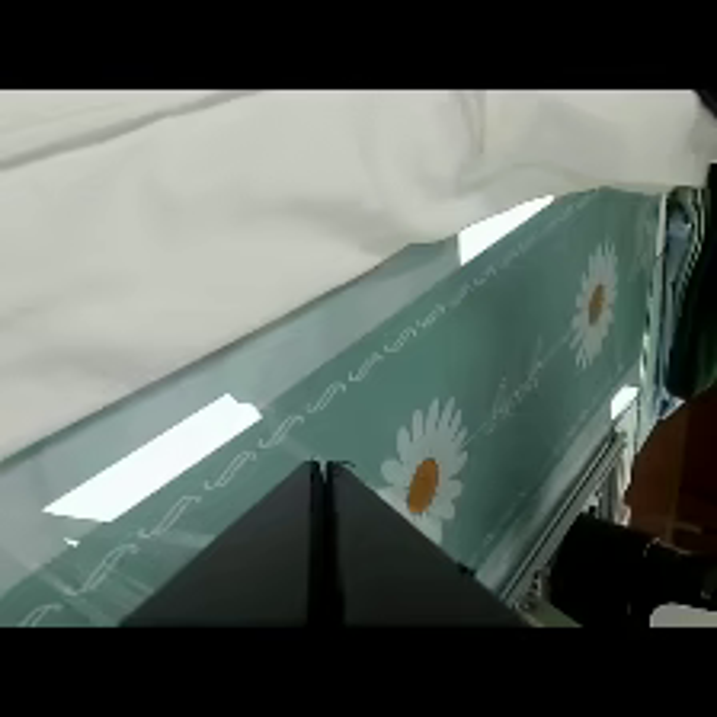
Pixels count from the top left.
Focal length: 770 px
So how far away from us is the spot at column 308, row 404 in this picture?
A. 38 cm
B. 26 cm
=> A.
Is the spot at column 529, row 596 at less than 40 cm from the camera?
A. No
B. Yes
=> A.
Estimate how far from the lens the spot at column 539, row 468 is.
A. 66 cm
B. 127 cm
C. 34 cm
=> A.
Work out whether the spot at column 24, row 430 or the spot at column 449, row 244 is the more distant one.
A. the spot at column 24, row 430
B. the spot at column 449, row 244
=> B.
Looking at this photo, what's the depth of the spot at column 72, row 452?
A. 27 cm
B. 13 cm
=> A.
